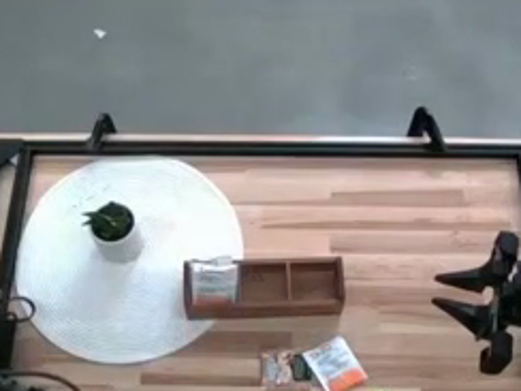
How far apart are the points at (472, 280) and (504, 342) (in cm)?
10.6
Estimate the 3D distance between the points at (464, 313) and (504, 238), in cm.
11.7
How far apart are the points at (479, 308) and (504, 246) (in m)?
0.096
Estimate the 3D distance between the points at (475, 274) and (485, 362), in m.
0.120
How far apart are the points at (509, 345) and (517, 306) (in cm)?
5.3
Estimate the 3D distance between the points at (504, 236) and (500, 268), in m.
0.046
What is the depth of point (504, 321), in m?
0.876
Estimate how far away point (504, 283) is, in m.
0.898
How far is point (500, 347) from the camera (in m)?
0.826
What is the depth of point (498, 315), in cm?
86.9
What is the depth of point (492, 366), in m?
0.848
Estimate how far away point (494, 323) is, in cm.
86.5
